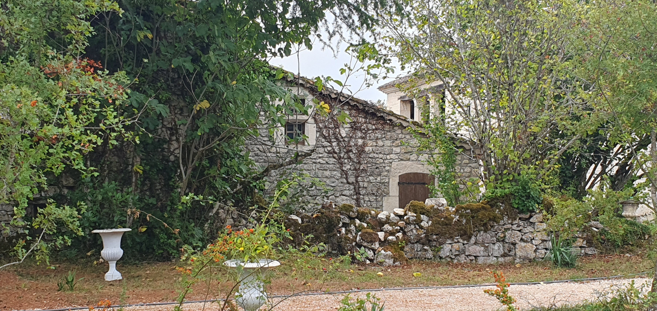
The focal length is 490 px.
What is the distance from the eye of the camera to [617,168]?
11.0 meters

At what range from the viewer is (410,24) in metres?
9.30

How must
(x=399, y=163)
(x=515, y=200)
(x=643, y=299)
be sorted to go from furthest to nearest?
(x=399, y=163)
(x=515, y=200)
(x=643, y=299)

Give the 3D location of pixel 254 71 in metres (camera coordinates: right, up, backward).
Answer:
(-1.24, 1.40, -8.29)

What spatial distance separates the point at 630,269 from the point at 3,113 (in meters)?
8.36

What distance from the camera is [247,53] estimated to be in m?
7.77

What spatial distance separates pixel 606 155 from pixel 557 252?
392 cm

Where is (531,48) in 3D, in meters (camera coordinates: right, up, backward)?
(3.71, 1.96, -8.96)

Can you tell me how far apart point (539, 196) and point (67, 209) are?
7.58 metres

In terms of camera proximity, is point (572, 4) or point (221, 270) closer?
point (221, 270)

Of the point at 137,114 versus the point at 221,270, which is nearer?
the point at 221,270

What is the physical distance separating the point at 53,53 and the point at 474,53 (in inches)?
269

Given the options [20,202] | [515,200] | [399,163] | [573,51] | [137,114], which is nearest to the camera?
[20,202]

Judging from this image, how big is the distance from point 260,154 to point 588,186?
25.6 ft

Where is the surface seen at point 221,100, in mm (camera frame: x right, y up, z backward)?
(-1661, 850, -7673)

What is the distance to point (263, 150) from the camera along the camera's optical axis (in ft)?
30.0

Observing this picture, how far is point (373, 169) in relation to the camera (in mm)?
12192

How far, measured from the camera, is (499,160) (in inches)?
350

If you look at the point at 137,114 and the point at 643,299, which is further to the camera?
the point at 137,114

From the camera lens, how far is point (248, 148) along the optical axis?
11166 mm

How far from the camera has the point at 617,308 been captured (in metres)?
4.33

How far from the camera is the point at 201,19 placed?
23.9ft

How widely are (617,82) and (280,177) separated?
693 centimetres
